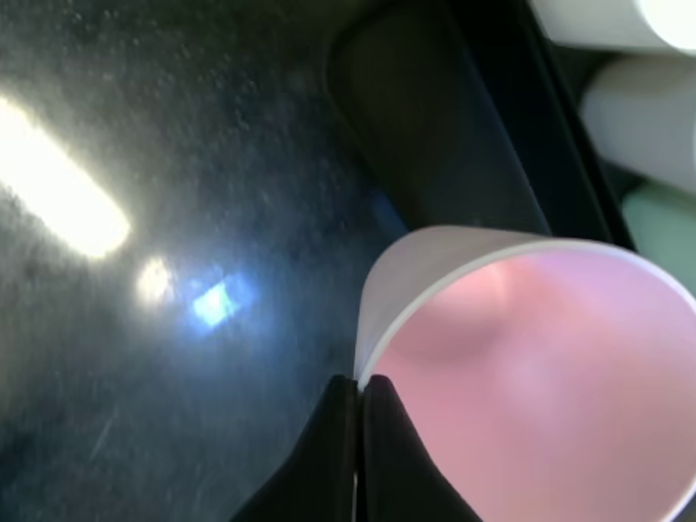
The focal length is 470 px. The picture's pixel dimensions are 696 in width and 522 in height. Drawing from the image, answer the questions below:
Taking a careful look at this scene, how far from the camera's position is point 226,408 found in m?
0.257

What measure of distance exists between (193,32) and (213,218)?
0.271 feet

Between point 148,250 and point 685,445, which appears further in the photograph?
point 148,250

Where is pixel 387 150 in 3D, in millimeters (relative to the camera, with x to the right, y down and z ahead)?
(20, -56, 237)

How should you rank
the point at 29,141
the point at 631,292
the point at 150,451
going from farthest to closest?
the point at 150,451 → the point at 29,141 → the point at 631,292

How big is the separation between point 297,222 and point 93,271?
0.330 ft

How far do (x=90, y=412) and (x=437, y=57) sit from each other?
251mm

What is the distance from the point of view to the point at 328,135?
229 millimetres

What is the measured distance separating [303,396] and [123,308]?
0.108 m

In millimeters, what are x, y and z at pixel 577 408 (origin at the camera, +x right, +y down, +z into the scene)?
(59, 38, 123)

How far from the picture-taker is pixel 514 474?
0.123m

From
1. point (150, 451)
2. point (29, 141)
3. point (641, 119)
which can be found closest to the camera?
point (29, 141)

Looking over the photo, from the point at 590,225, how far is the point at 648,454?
16.0 cm

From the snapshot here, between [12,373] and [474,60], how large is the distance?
273 mm

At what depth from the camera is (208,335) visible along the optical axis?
243 millimetres

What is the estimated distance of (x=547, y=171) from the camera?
9.50 inches

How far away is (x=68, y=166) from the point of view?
204 millimetres

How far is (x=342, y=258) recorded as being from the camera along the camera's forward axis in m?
0.249

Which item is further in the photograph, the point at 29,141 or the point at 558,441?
the point at 29,141

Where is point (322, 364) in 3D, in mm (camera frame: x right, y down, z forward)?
(-14, 58, 264)

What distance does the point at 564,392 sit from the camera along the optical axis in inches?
5.02

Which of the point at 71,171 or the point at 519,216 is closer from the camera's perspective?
the point at 71,171

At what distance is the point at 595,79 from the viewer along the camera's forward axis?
0.257m
